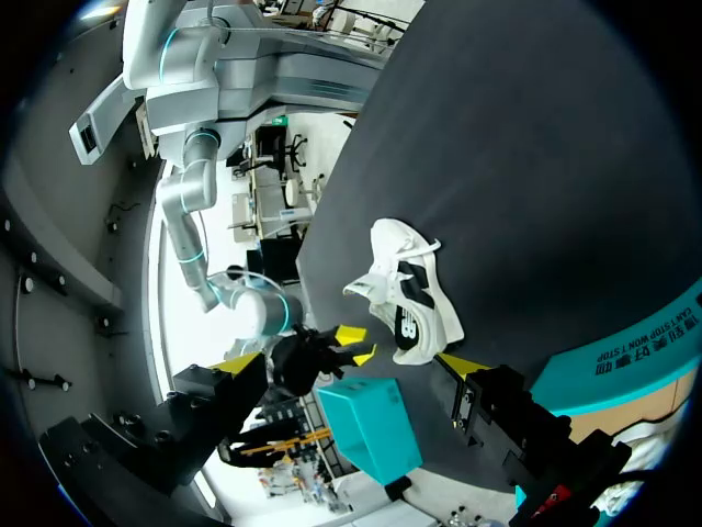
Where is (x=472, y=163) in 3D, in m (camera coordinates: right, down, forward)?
(0.187, -0.161, 0.290)

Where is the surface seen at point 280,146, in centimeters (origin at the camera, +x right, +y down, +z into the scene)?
(-106.8, -189.6, 311.9)

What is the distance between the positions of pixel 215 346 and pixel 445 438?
321.5cm

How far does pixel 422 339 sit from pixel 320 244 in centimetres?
64.2

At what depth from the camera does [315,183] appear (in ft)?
9.394

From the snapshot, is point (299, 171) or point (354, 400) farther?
point (299, 171)

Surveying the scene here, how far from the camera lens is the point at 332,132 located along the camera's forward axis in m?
2.318

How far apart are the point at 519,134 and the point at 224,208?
4250 millimetres

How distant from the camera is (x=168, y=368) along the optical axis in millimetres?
2245

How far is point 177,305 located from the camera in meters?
2.679

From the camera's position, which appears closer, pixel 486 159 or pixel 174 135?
pixel 486 159

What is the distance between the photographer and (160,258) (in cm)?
275.8

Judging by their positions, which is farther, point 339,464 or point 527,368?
point 339,464

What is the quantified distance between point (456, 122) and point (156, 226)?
160.06 inches

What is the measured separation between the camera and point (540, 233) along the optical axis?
218 mm

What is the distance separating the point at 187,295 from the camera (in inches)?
110.25

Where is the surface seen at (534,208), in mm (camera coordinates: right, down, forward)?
(237, -78, 219)

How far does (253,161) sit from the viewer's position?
3528mm

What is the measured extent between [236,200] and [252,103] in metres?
3.648

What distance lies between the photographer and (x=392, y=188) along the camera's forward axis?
0.474 meters

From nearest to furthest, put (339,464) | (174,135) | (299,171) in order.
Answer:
(174,135) → (339,464) → (299,171)

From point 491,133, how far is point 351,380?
31.58 inches

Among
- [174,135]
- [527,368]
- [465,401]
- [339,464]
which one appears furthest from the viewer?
[339,464]
